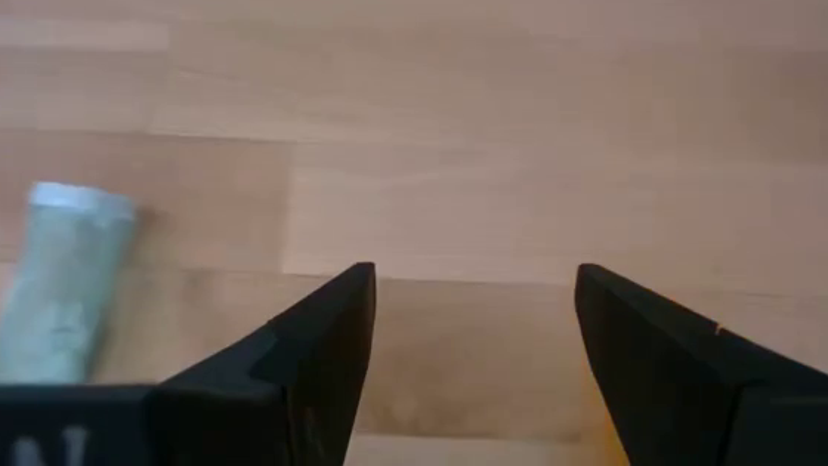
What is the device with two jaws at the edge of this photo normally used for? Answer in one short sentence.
It is used to grasp and hold objects.
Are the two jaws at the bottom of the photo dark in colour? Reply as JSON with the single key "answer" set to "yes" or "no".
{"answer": "yes"}
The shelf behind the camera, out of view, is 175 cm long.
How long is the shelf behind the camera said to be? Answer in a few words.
175 cm
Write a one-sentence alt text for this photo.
An open gripper hovers over a wooden surface with a blurry pale green object lying at the left.
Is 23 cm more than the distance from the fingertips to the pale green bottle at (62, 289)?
yes
